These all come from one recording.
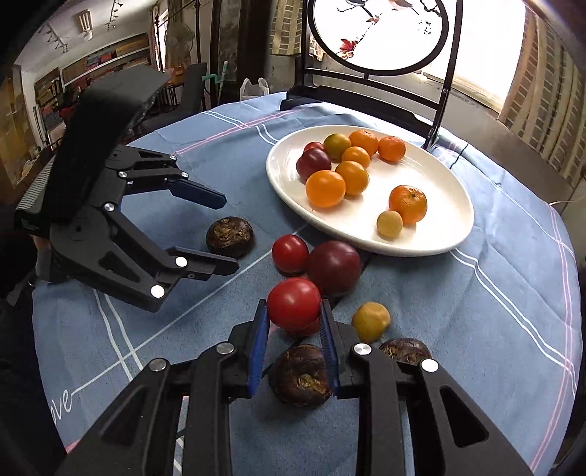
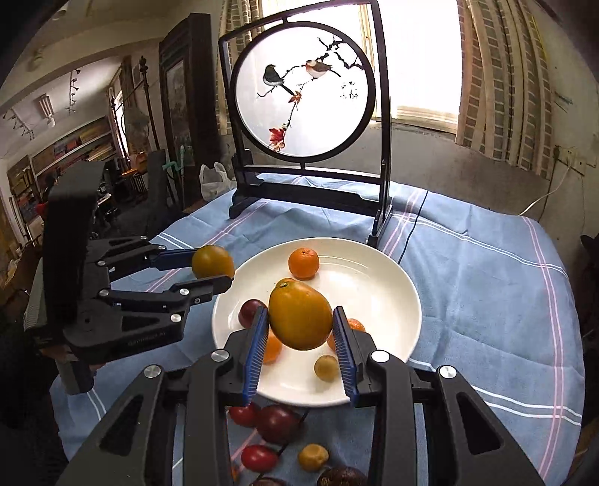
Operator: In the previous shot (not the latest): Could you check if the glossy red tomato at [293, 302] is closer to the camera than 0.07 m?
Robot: no
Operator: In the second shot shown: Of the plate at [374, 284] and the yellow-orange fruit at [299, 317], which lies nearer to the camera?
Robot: the yellow-orange fruit
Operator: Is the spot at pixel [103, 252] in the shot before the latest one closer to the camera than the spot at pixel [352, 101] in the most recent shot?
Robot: yes
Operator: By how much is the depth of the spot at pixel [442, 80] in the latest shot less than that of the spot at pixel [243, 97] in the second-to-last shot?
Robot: 0.46 m
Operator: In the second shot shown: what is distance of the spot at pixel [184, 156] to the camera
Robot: about 1.51 m
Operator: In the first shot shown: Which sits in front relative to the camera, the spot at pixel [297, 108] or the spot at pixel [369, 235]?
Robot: the spot at pixel [369, 235]
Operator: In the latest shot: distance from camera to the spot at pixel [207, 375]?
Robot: about 0.06 m
